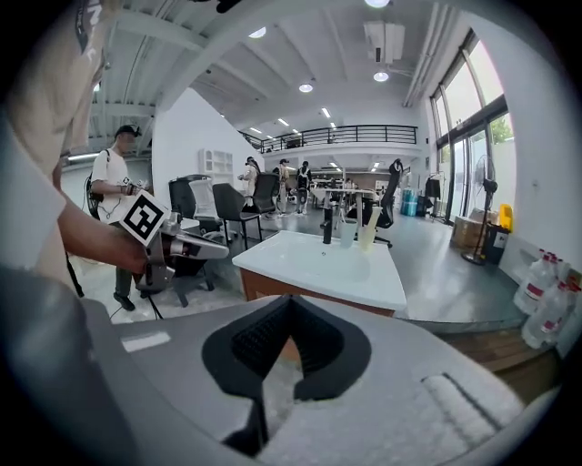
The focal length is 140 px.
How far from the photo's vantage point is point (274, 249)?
0.613 metres

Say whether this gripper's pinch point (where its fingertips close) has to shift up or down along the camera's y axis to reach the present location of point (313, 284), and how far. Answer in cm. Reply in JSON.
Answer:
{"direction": "down", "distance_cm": 10.6}

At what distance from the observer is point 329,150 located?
5.195 metres

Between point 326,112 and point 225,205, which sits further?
point 326,112

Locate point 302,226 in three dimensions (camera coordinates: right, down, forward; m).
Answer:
(0.232, -0.066, 2.774)

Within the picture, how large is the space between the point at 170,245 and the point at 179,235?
23mm

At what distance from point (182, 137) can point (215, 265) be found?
3061 mm

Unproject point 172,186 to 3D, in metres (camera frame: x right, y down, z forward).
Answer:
(-1.999, -0.730, 1.838)

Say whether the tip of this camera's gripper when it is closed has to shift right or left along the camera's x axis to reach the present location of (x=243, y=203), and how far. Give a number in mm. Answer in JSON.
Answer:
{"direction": "left", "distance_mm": 510}

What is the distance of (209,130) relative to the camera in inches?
112.66

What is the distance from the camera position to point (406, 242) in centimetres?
178.1

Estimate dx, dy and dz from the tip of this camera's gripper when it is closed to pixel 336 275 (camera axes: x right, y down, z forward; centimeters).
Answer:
(15.5, 9.5, 31.2)

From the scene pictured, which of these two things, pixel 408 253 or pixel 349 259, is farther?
pixel 408 253

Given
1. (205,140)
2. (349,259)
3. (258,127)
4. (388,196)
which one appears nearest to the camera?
(349,259)

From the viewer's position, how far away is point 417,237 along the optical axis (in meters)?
1.965

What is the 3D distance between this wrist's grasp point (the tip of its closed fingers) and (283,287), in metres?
0.368

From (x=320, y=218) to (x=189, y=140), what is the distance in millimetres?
3743

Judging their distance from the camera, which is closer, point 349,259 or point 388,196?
point 349,259

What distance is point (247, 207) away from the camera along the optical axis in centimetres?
196.0

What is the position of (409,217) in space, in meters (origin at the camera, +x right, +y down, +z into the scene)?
(3.650, -0.379, 3.451)

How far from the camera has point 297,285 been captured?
39.8cm

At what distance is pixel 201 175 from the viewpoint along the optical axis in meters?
2.043

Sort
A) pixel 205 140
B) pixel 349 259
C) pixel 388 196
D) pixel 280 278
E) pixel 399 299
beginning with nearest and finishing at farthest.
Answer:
1. pixel 399 299
2. pixel 280 278
3. pixel 349 259
4. pixel 388 196
5. pixel 205 140

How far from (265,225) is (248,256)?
2319 millimetres

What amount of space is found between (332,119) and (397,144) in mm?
2922

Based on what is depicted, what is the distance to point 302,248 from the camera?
0.630 m

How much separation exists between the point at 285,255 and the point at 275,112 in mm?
7236
